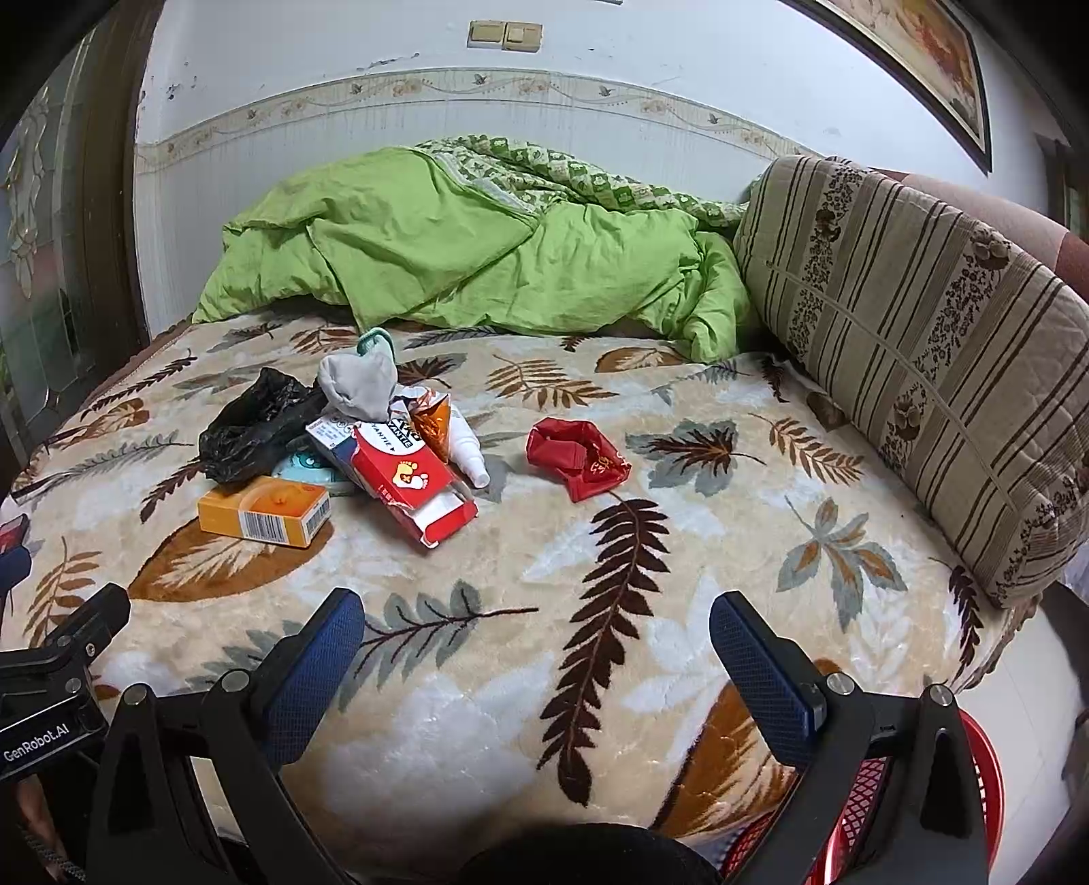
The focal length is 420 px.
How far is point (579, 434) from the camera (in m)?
0.342
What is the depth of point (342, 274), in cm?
54.6
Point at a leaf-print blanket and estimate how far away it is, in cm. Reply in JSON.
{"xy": [535, 671], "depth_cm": 20.4}
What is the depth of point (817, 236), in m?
0.456
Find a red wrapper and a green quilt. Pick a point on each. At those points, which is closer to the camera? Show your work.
Red wrapper: at (572, 450), depth ≈ 33.7 cm
Green quilt: at (474, 229), depth ≈ 61.0 cm
Depths: 33.7 < 61.0
Answer: red wrapper
